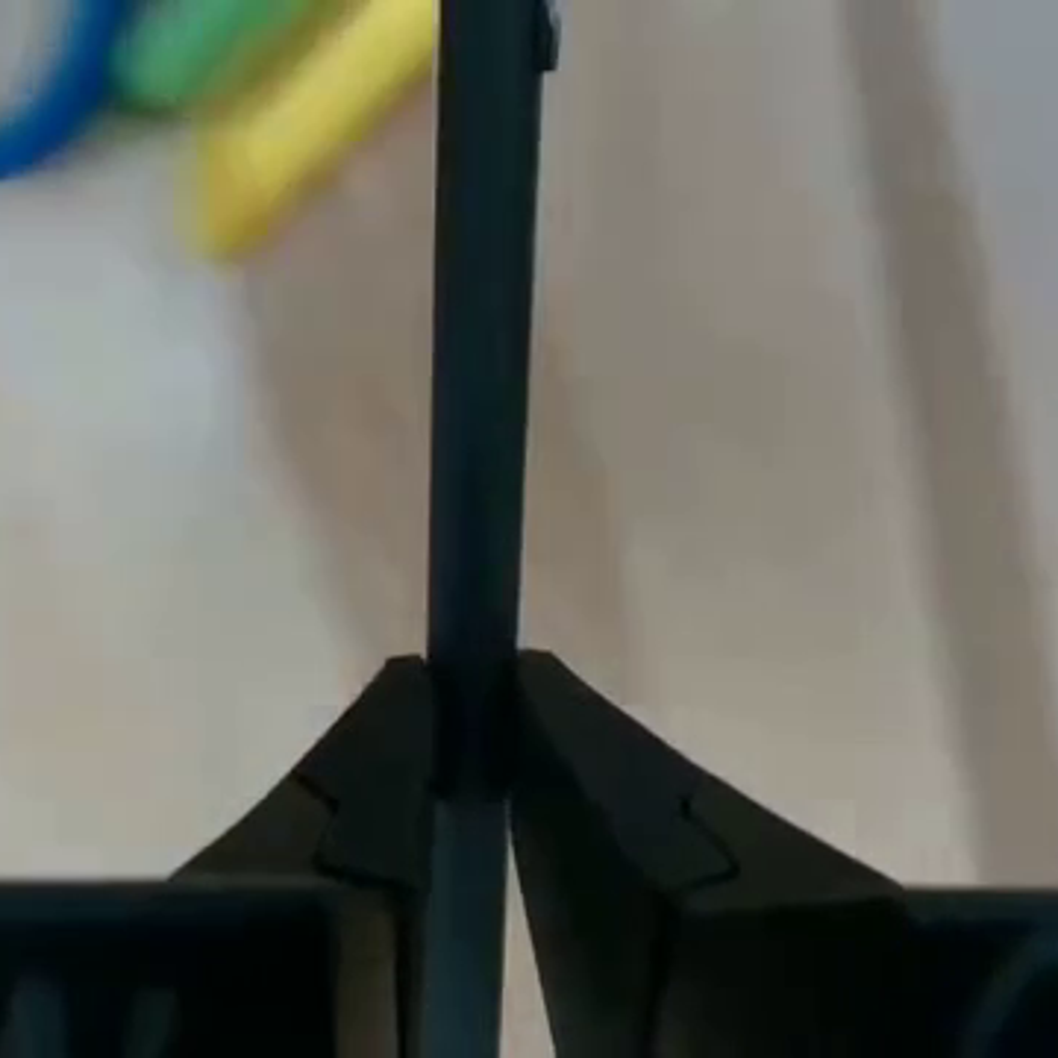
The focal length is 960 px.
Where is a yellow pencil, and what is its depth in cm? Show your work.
Position in the image: (283, 136)
Edge pixels: (274, 80), (345, 151)
Size in the image = √((345 - 274)² + (151 - 80)²) = 100 px
Physical size ≈ 1.2 cm
Distance from the camera = focal length · physical size / size in the image = 960 · 1.2 / 100 = 11.5 cm
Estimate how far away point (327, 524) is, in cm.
15.0
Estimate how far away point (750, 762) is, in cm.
15.3
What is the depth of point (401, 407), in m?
0.143
